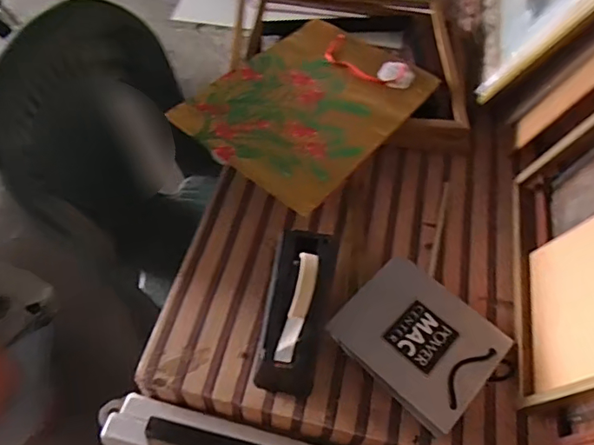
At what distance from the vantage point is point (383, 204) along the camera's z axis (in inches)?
34.75

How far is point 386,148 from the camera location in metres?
0.955

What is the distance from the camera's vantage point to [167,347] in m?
0.722

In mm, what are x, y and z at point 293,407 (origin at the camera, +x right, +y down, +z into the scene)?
(-5, 242, 683)

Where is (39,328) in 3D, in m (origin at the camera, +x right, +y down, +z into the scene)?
(-0.647, 0.265, 1.313)

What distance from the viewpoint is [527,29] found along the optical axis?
935mm

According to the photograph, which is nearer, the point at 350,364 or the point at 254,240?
the point at 350,364

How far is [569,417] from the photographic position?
65.8cm

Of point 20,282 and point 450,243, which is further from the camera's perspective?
point 20,282

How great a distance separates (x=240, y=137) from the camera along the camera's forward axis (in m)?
0.853

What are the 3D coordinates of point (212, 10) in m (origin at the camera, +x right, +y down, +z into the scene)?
(-0.204, -0.510, 1.261)

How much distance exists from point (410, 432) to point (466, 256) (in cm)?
29.4

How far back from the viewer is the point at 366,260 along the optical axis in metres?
0.816

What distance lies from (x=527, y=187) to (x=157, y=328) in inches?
25.54

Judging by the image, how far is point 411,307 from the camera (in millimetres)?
747

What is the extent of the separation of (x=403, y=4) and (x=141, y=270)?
80.9 centimetres

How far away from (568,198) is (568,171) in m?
0.063

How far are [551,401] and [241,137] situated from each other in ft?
1.918

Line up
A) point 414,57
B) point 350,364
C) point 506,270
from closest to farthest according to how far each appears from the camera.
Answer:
point 350,364, point 506,270, point 414,57

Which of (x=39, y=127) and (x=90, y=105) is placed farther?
(x=90, y=105)

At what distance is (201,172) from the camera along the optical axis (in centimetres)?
129.4

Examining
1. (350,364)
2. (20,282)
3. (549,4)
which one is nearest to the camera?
(350,364)

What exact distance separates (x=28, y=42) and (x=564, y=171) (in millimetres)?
895
